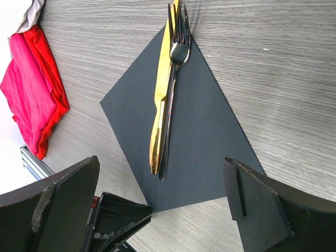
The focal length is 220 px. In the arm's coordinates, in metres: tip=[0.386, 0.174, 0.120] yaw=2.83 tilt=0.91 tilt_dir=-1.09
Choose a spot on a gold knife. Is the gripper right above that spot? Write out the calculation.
Gold knife: at (161, 102)
Where the gripper would land: (230, 132)
Gap right in the image: about -0.090 m
Gap up in the image: about 0.022 m
Image right, in the arm's axes = (cos(yaw), sin(yaw)) = (cos(2.83), sin(2.83)) = (-0.952, 0.307)
Image up, in the arm's axes = (-sin(yaw), cos(yaw)) = (-0.307, -0.952)
Move = gap right * image right + gap up * image up = -0.090 * (-0.952, 0.307) + 0.022 * (-0.307, -0.952) = (0.079, -0.049) m
Goal = tip + move = (0.386, 0.174) + (0.079, -0.049) = (0.465, 0.125) m
Length of the move = sqrt(0.079^2 + (-0.049)^2) = 0.093 m
Lined up (within 0.02 m)? 0.093 >= 0.02, so no
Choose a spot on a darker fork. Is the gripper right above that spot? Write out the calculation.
Darker fork: at (176, 62)
Where the gripper would land: (230, 132)
Gap right in the image: about -0.067 m
Gap up in the image: about 0.068 m
Image right, in the arm's axes = (cos(yaw), sin(yaw)) = (cos(2.83), sin(2.83)) = (-0.952, 0.307)
Image up, in the arm's axes = (-sin(yaw), cos(yaw)) = (-0.307, -0.952)
Move = gap right * image right + gap up * image up = -0.067 * (-0.952, 0.307) + 0.068 * (-0.307, -0.952) = (0.043, -0.085) m
Goal = tip + move = (0.386, 0.174) + (0.043, -0.085) = (0.429, 0.089) m
Length of the move = sqrt(0.043^2 + (-0.085)^2) = 0.095 m
Lined up (within 0.02 m)? 0.095 >= 0.02, so no
